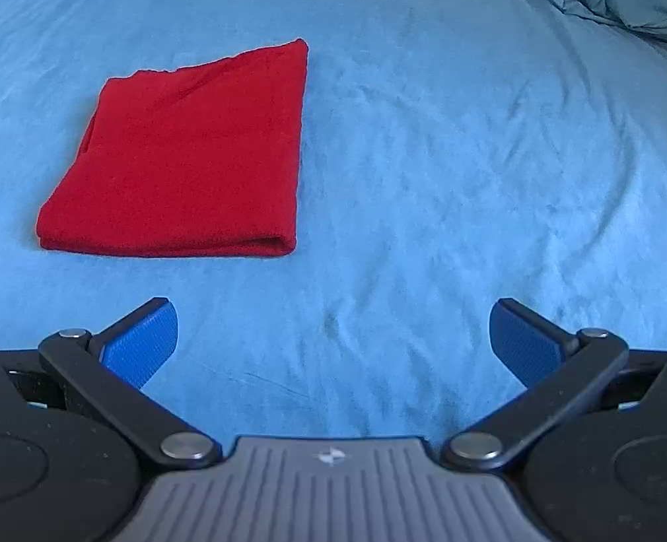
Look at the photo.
The point at (57, 292) is farther from the camera than the point at (477, 525) by 301 mm.
The point at (24, 37) is farther from the camera than the point at (36, 436) by 589 mm.
The point at (559, 103) is farther from the camera than the point at (129, 401) by 418 mm.
Relative to the camera, the point at (531, 97) sits at a depth of 499 mm.
